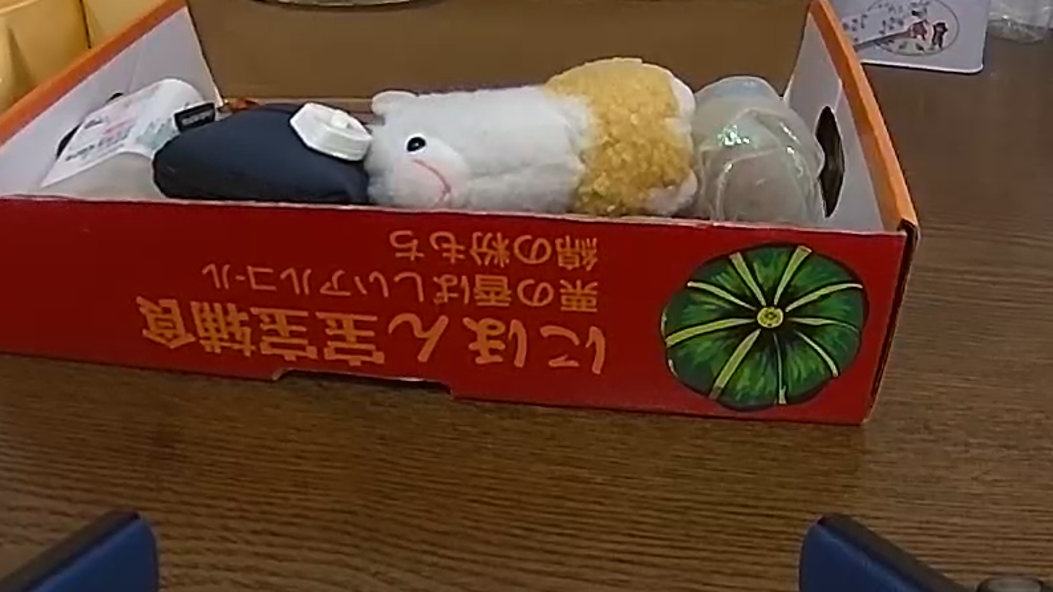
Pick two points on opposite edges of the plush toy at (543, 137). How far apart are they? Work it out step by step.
True size ≈ 11.2 cm
Edges: (372, 137), (689, 137)
Size in pixels = 689 - 372 = 317 px
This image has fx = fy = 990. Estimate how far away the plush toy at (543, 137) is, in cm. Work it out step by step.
Distance from the camera = focal length * true size / size in pixels = 990 * 11.2 / 317 = 35.0 cm
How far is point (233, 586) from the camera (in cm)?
25.6
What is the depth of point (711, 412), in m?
0.30
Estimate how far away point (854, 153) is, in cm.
32.7
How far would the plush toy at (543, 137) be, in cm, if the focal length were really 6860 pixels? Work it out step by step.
Distance from the camera = focal length * true size / size in pixels = 6860 * 11.2 / 317 = 242.4 cm
